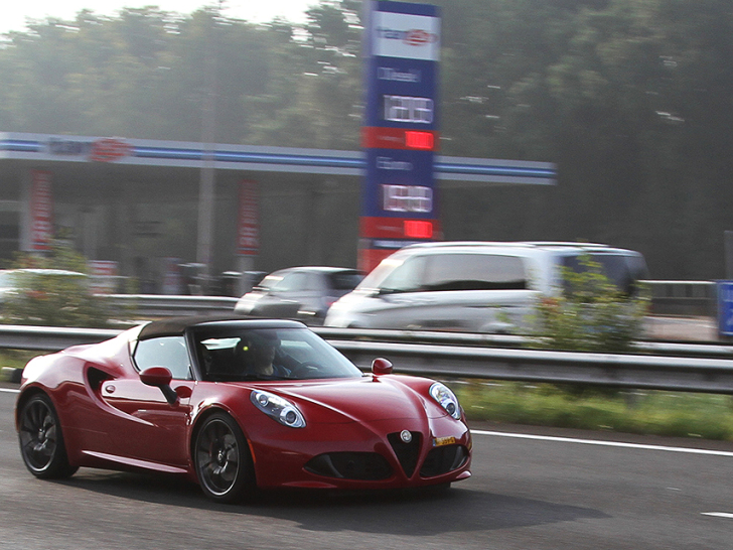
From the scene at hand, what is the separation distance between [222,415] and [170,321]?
1307 millimetres

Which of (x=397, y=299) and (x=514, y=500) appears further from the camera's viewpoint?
(x=397, y=299)

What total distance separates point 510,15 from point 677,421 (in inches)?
2394

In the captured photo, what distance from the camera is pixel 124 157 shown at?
45329 mm

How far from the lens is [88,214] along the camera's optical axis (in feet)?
208

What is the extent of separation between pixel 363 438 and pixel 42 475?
9.42 feet

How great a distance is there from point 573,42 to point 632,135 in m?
5.39

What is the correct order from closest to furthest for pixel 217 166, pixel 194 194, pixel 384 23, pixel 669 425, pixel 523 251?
pixel 669 425, pixel 523 251, pixel 384 23, pixel 217 166, pixel 194 194

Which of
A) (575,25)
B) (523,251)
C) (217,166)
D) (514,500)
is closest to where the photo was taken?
(514,500)

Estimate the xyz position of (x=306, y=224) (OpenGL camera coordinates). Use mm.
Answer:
(-2453, 2077, -58263)

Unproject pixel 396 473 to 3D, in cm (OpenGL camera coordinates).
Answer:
(18, -124, -883)

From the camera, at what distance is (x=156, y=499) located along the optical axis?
9443 mm

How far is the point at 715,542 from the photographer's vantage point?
26.1 ft

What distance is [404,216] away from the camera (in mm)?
24972

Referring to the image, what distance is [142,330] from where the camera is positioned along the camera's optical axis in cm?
1021

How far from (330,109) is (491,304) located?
60.1 meters

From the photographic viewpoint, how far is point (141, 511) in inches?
352

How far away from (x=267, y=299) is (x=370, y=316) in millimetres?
8320

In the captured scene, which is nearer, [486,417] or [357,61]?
[486,417]

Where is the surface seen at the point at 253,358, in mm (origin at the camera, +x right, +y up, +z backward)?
(-767, -562, -9612)

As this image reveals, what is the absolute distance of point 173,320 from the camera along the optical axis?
10.1 metres

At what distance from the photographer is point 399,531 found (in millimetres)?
8178

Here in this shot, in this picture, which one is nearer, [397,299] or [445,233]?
[397,299]
